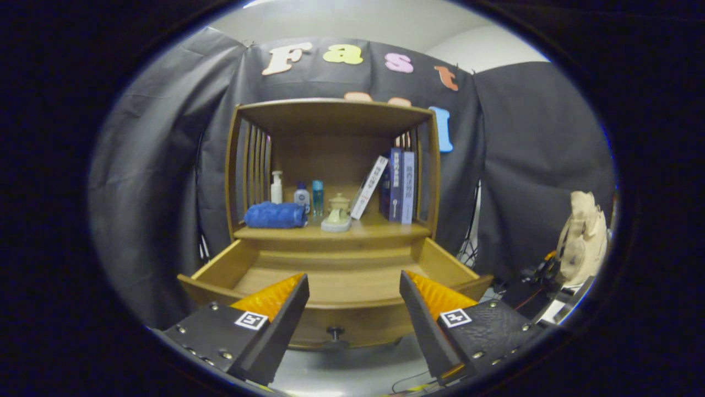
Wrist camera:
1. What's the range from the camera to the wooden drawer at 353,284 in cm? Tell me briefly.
From where the picture was taken, the wooden drawer at 353,284 is about 39.8 cm away.
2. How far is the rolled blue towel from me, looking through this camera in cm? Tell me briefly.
The rolled blue towel lies at roughly 44.8 cm from the camera.
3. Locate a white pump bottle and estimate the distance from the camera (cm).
276,187, 62.5 cm
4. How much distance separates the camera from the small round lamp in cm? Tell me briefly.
I don't see a small round lamp.
